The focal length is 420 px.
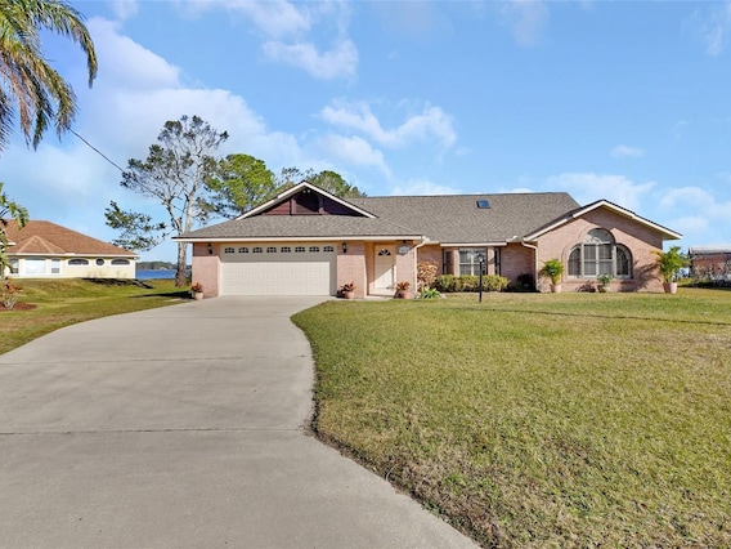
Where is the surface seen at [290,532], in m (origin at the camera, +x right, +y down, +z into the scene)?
(-0.47, 1.61, 2.64)

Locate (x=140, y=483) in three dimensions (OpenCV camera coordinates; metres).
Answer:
(-1.73, 1.62, 3.29)

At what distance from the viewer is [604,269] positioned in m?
20.0

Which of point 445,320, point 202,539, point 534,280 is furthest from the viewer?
point 534,280

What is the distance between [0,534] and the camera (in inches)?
108

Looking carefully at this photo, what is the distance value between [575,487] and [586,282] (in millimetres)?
19438

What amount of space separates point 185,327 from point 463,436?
28.9 feet

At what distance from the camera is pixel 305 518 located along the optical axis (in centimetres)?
278

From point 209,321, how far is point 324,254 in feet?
26.7

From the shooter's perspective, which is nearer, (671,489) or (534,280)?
(671,489)

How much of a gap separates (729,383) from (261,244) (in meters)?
17.4

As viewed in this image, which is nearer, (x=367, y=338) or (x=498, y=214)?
(x=367, y=338)

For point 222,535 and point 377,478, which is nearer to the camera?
point 222,535

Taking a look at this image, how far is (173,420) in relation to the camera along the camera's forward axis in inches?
182

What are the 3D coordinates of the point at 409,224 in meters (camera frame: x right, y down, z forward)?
(2.58, -2.87, 24.08)

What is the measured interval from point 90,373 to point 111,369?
28cm

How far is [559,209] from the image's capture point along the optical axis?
25.0 m

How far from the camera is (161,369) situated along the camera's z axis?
22.1 ft

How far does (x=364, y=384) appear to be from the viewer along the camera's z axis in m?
5.44

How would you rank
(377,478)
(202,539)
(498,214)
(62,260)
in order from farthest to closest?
(62,260), (498,214), (377,478), (202,539)

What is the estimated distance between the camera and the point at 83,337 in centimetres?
958

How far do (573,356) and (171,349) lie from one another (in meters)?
7.12

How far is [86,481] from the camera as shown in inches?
132
